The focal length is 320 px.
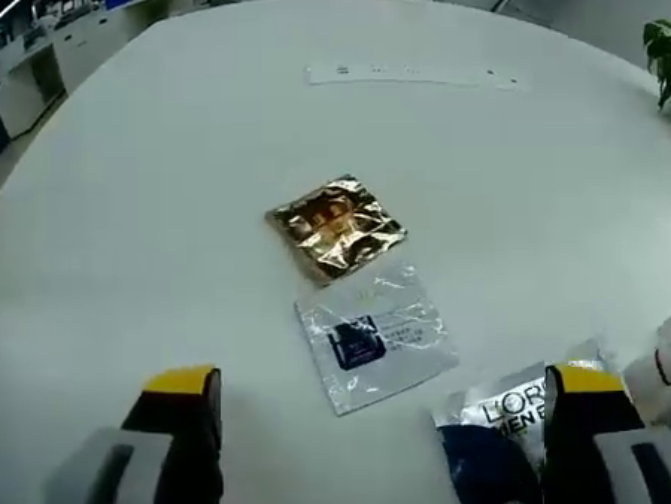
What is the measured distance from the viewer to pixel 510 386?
5.01 inches

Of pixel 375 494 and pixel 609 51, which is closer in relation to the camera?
pixel 375 494

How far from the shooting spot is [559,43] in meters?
0.556

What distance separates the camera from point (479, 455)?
10.7cm

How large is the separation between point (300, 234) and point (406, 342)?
0.085 m

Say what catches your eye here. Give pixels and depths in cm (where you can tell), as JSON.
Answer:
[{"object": "crinkled gold sachet", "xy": [336, 227], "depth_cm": 18.5}, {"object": "clear sachet", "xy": [375, 337]}, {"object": "dark-and-white packet", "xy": [504, 431], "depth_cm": 11.3}, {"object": "round white table", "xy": [169, 155], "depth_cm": 23.3}]

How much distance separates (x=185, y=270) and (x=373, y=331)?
11.2cm

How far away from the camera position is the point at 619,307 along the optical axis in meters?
0.145

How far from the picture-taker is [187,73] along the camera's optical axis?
0.336m

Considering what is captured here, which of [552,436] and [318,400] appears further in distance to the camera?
[318,400]

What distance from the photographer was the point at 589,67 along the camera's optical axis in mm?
460

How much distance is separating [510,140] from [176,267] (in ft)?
0.945

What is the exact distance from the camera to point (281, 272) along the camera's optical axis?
0.562 feet

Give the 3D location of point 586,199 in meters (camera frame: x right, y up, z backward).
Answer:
(0.212, 0.042, -0.203)

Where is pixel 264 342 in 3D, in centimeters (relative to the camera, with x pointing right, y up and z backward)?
(-3.6, -4.4, -14.9)

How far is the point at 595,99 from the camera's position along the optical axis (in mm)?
343

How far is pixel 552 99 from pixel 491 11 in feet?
3.233

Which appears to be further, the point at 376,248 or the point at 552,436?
the point at 376,248
